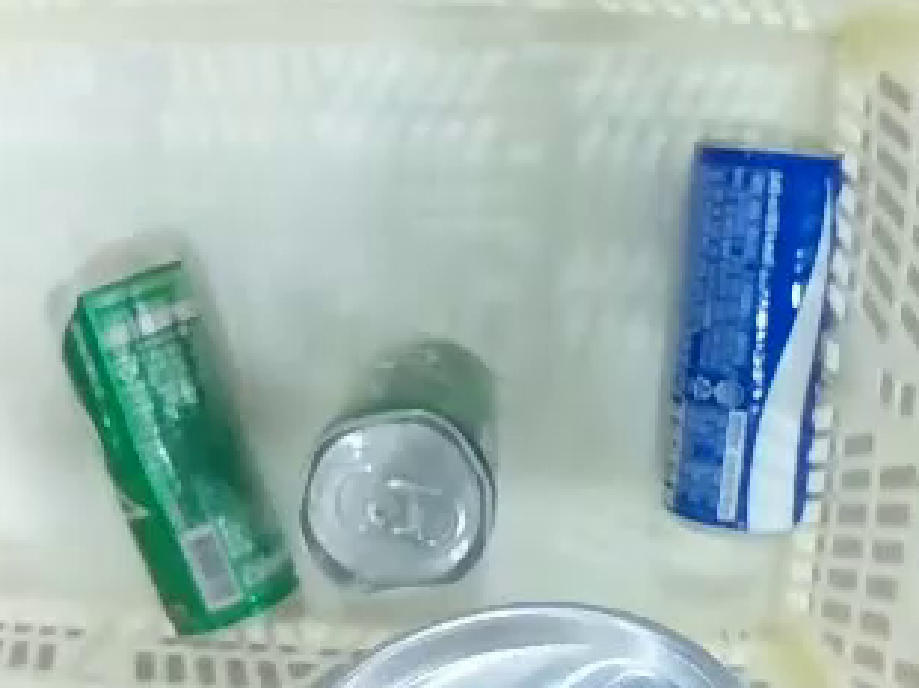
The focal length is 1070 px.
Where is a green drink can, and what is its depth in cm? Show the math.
Location: (398, 499)
Edge pixels: (312, 464), (493, 464)
Apparent size = 493 − 312 = 181 px
True size ≈ 4.7 cm
Distance from the camera = focal length × true size ÷ apparent size = 1070 × 4.7 ÷ 181 = 27.8 cm
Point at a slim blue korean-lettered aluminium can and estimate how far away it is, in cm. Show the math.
Location: (760, 226)
Edge pixels: (729, 525), (768, 154)
Apparent size = √((768 − 729)² + (525 − 154)²) = 373 px
True size ≈ 12.5 cm
Distance from the camera = focal length × true size ÷ apparent size = 1070 × 12.5 ÷ 373 = 35.9 cm
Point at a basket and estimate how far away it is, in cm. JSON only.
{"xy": [410, 54], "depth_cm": 37.3}
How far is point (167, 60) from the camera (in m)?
0.372
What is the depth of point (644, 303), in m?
0.396
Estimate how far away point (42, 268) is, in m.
0.391
